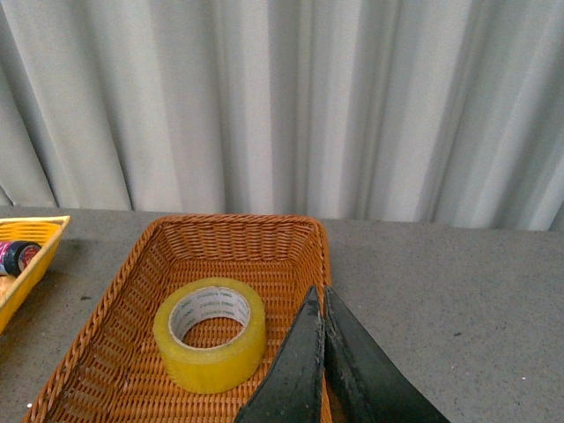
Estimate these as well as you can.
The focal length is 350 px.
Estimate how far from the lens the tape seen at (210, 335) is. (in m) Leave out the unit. 0.398
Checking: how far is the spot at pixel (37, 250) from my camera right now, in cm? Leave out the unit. 47.9
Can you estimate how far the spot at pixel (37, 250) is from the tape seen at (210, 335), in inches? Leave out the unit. 11.1
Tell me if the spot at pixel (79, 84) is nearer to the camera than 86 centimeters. Yes
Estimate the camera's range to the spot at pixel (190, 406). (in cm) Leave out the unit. 32.8
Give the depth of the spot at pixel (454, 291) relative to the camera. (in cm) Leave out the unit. 47.3
